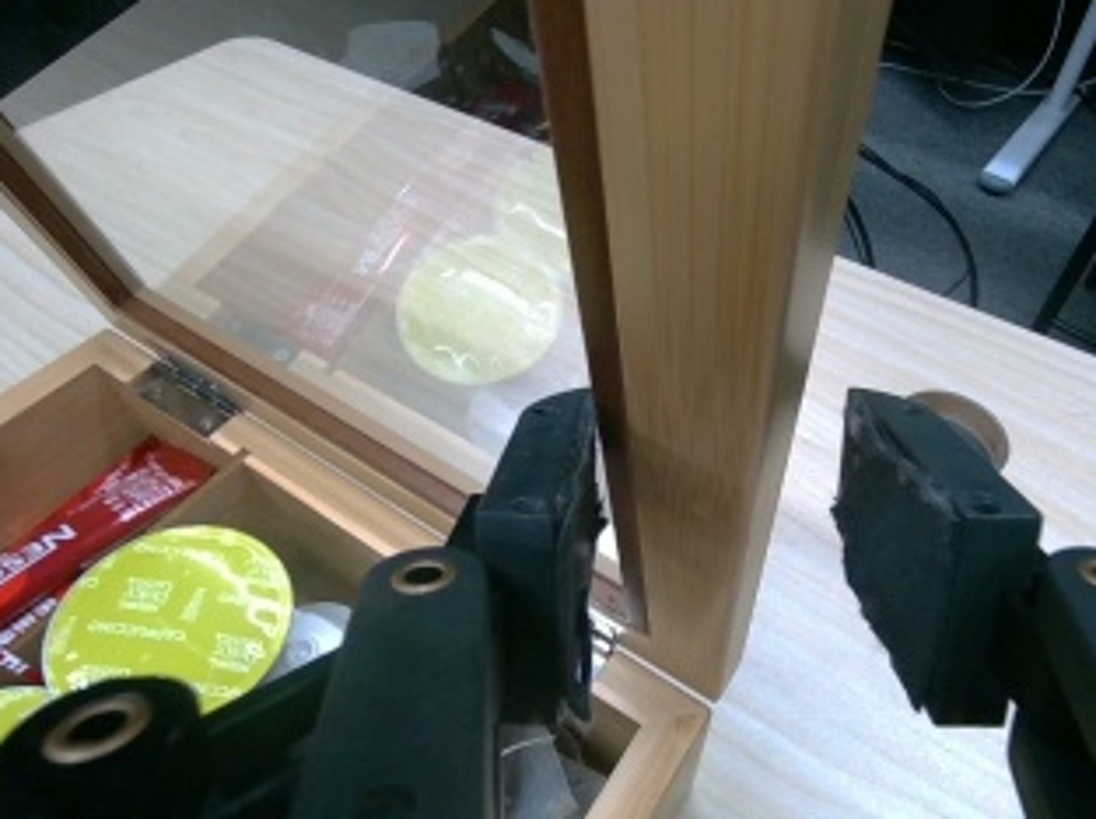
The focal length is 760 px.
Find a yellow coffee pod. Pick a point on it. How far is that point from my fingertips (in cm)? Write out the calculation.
Where the fingertips would meet: at (713, 442), depth ≈ 11.2 cm
Yellow coffee pod: at (176, 607), depth ≈ 18.8 cm
Forward = object depth - fingertip depth = 18.8 - 11.2 = 7.6 cm
Right of the fingertips ≈ -12.7 cm
Down from the fingertips ≈ 4.5 cm
Straight-line distance = √(forward² + right² + down²) = √(7.6² + (-12.7)² + 4.5²) = 15.5 cm
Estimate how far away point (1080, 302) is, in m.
1.336
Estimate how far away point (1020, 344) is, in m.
0.365
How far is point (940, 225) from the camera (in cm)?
145.2
